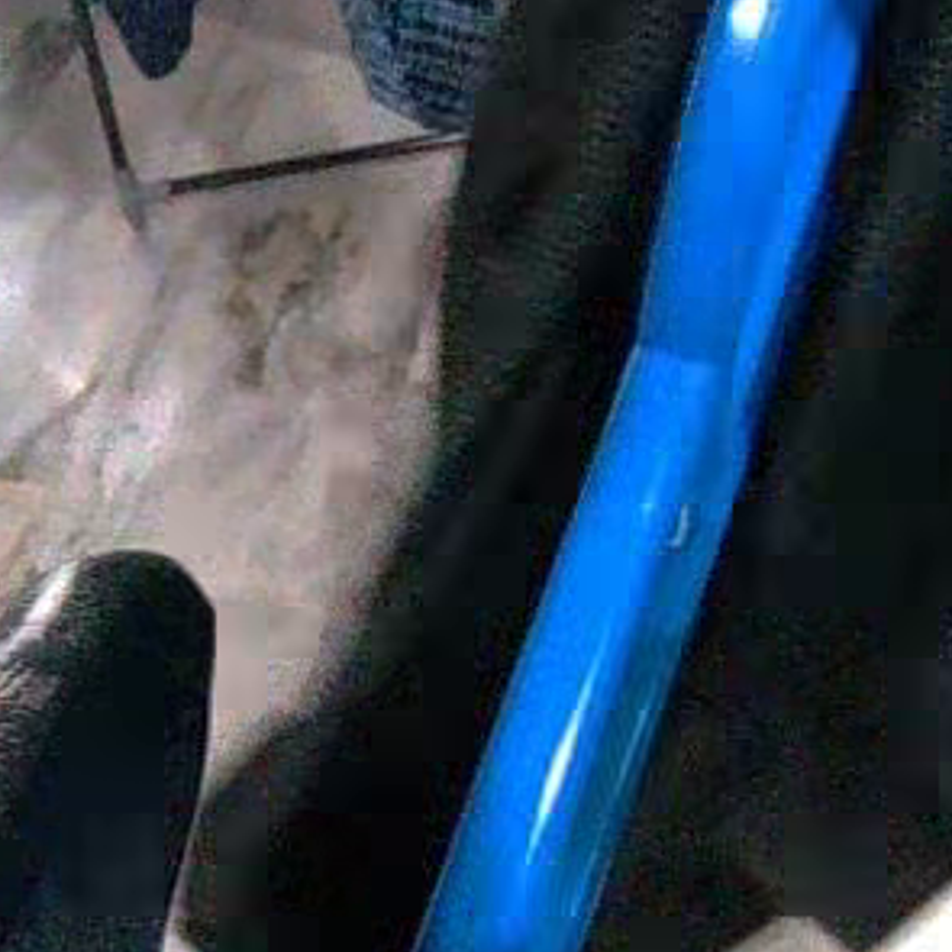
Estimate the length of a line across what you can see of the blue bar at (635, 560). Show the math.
Real span ≈ 1.1 cm
Edges: (565, 538), (704, 582)
Span in the image = √((704 − 565)² + (582 − 538)²) = 146 px
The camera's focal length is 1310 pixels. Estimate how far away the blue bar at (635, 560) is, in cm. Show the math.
Distance from the camera = focal length × real span ÷ span in the image = 1310 × 1.1 ÷ 146 = 9.9 cm
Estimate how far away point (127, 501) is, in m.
1.18
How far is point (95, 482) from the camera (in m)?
1.20
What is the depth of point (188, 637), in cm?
10.3
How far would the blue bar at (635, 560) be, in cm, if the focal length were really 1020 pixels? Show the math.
Distance from the camera = focal length × real span ÷ span in the image = 1020 × 1.1 ÷ 146 = 7.7 cm
